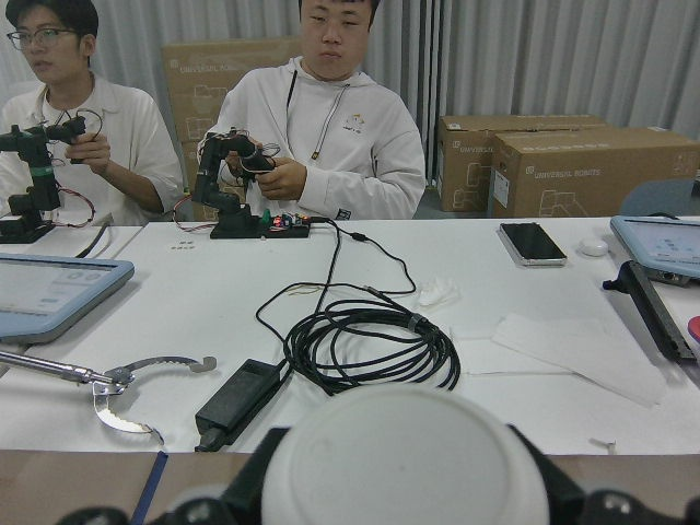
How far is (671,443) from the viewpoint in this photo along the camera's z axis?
534mm

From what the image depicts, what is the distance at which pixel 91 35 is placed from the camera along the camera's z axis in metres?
1.304

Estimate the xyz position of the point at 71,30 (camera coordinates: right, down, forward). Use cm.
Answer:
(-68.3, -56.6, 123.1)

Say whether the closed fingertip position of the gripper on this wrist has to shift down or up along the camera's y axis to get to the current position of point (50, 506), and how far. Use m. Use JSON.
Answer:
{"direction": "down", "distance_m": 0.136}

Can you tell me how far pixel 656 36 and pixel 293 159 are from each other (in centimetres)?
271.4

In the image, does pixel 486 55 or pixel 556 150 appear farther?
pixel 486 55

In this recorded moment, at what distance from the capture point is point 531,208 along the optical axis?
2.465 m

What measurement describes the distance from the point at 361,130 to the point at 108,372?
83.8 cm

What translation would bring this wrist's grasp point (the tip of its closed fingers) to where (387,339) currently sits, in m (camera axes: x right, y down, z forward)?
(0.037, 0.049, 0.541)

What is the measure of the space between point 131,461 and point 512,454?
0.414m

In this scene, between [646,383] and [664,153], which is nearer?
[646,383]

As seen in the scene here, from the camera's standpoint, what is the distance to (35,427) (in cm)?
57.9

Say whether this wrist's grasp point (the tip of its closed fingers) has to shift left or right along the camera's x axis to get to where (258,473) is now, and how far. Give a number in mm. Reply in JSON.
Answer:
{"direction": "left", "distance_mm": 35}

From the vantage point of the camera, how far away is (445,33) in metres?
2.884

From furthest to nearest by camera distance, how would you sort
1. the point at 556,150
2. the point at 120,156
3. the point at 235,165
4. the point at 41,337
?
1. the point at 556,150
2. the point at 120,156
3. the point at 235,165
4. the point at 41,337

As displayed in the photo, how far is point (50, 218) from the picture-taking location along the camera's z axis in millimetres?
1099

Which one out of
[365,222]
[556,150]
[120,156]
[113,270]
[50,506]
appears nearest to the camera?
[50,506]

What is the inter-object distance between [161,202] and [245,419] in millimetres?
988

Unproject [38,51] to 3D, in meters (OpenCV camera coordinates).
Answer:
(-0.746, -0.501, 1.202)

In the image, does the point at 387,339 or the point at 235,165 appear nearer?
the point at 387,339

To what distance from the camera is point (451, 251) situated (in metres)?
0.942

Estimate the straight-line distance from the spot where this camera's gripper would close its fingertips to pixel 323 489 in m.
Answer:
0.054

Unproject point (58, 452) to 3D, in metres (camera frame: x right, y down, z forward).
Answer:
(-0.259, 0.168, 0.447)

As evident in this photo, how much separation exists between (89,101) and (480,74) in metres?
2.319

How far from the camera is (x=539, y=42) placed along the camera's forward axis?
2.916m

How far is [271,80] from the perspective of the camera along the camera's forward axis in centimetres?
130.3

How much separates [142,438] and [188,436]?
0.166ft
